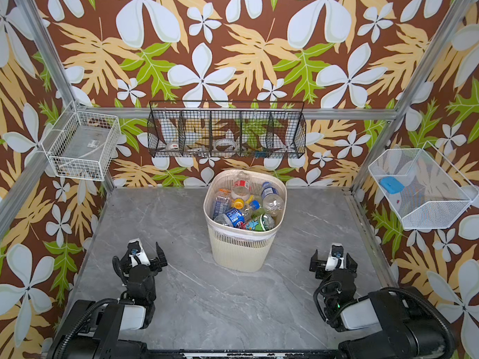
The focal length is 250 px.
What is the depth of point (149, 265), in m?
0.799
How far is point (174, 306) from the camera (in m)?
0.878
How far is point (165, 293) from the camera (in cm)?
91.7
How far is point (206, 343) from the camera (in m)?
0.809
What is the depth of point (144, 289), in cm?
69.2
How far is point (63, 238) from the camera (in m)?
0.892
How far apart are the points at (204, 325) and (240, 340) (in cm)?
12.4
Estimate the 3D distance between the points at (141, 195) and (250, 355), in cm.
82.1
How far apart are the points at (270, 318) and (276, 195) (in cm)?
41.4
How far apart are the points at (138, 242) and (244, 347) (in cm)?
46.5
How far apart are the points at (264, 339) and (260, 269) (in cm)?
23.7
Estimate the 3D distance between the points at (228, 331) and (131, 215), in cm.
63.7
